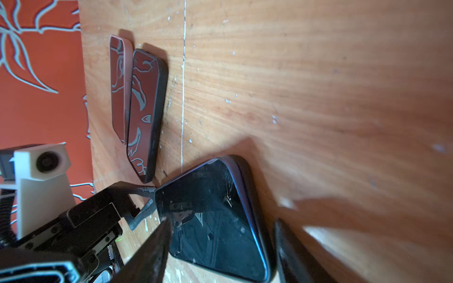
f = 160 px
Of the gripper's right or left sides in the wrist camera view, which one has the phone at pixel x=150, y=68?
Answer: left
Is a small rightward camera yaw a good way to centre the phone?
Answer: no
